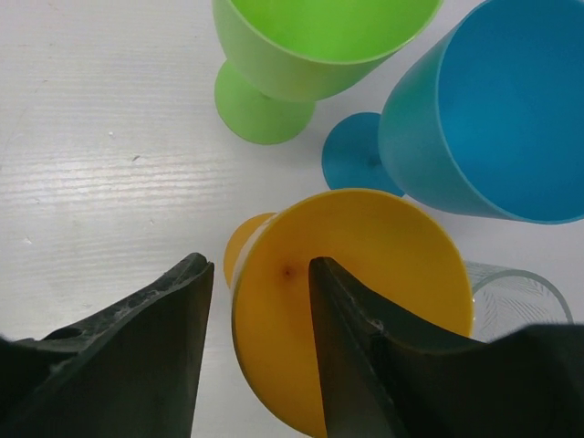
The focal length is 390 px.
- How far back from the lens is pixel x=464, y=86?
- 208mm.
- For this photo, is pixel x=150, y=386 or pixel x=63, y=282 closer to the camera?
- Pixel x=150, y=386 is in front.
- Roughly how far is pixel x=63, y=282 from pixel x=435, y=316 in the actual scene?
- Estimated: 240mm.
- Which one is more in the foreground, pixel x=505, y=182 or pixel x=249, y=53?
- Closer: pixel x=249, y=53
